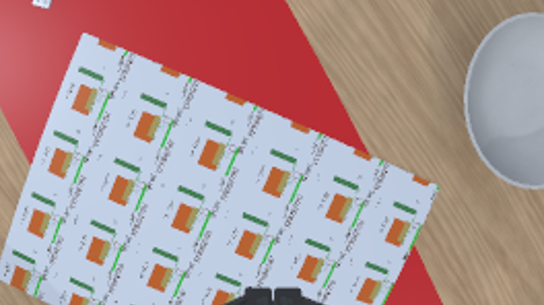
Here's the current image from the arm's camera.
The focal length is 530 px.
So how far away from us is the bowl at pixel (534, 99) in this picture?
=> ~39.9 centimeters.
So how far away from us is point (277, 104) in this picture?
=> ~38.7 centimeters.
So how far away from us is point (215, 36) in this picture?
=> ~37.8 centimeters.
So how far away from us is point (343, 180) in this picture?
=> ~39.6 centimeters.
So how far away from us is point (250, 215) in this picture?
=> ~39.3 centimeters.
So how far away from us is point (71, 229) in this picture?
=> ~38.4 centimeters.
